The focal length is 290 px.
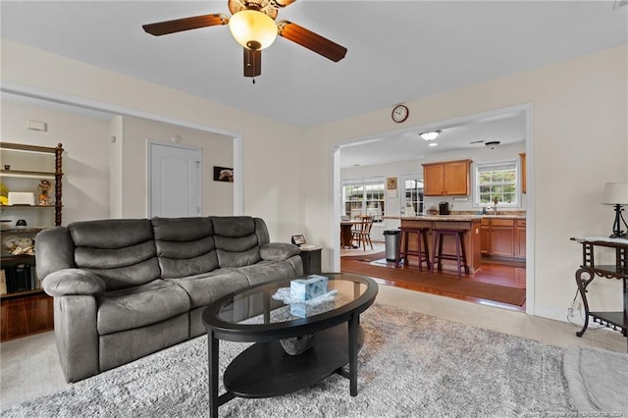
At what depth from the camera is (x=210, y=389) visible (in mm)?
1386

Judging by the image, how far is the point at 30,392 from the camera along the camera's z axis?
1.72m

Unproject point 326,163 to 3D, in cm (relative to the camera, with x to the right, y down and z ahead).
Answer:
(20, -76, 486)

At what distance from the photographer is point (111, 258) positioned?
2480 millimetres

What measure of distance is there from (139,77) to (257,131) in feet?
5.49

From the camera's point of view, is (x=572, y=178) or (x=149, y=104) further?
(x=149, y=104)

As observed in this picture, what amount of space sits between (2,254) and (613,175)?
22.1 feet

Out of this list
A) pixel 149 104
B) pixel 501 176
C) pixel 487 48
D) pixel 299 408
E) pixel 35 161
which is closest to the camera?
pixel 299 408

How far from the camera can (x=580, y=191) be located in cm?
273

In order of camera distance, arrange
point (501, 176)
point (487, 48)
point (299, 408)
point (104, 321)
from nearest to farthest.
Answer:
point (299, 408)
point (104, 321)
point (487, 48)
point (501, 176)

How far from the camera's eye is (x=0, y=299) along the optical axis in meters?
3.47

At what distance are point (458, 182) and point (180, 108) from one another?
6.07 metres

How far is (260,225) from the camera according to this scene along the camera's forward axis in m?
3.78

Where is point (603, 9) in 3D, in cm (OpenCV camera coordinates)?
(208, -143, 209)

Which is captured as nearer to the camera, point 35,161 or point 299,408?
point 299,408

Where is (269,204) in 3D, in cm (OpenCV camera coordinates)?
(-70, -7, 459)

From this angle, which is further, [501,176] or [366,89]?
[501,176]

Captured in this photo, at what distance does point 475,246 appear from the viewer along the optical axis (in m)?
4.88

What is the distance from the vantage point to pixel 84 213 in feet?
14.9

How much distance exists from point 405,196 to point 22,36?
315 inches

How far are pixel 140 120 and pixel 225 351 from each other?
13.0 feet

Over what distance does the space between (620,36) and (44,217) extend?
22.5 ft

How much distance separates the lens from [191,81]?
3.29 meters
